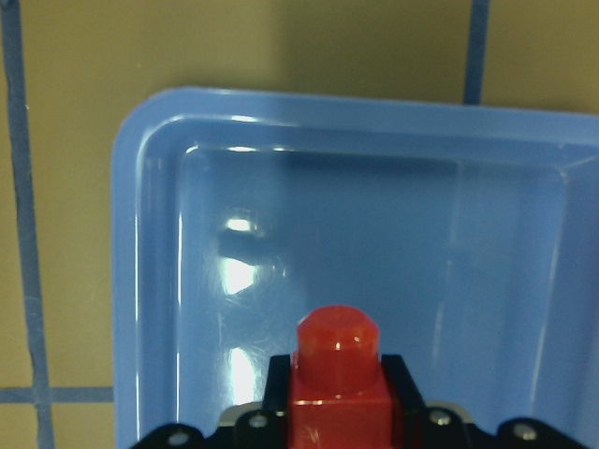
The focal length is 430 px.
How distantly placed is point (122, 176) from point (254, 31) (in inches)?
3.94

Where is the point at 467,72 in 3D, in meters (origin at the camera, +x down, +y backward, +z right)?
(-0.083, -0.234, 0.089)

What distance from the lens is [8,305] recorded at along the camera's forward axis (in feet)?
0.78

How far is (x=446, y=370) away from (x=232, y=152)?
18.0 centimetres

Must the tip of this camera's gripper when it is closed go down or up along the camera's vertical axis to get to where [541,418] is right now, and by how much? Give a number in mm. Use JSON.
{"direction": "down", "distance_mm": 58}

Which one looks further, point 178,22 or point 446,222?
point 446,222

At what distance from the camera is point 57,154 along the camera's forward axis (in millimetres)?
227

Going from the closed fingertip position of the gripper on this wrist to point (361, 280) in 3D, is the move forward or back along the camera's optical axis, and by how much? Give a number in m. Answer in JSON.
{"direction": "forward", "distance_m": 0.089}

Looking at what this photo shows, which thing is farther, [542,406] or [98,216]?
[542,406]

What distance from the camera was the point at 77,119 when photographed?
0.738 feet

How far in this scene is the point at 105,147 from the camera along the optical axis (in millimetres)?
228

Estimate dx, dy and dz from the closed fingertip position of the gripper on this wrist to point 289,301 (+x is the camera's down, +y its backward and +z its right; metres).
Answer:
(-0.014, -0.088, -0.019)

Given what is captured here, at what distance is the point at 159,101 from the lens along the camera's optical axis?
0.20 m

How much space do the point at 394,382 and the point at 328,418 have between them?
0.02 metres

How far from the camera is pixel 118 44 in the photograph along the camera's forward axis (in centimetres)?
22.1

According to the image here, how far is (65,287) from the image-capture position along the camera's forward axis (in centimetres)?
23.8

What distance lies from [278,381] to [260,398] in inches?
5.07

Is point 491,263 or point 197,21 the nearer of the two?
point 197,21

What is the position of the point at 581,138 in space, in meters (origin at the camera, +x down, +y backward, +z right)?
(-0.043, -0.212, 0.137)

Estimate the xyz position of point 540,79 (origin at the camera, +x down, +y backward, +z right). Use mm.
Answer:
(-81, -237, 131)

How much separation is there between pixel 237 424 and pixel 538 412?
8.95 inches

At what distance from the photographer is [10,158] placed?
226mm

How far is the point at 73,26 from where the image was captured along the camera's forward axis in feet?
0.72

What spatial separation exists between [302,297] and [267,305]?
0.068 ft

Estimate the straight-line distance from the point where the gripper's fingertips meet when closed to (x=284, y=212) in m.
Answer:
0.10
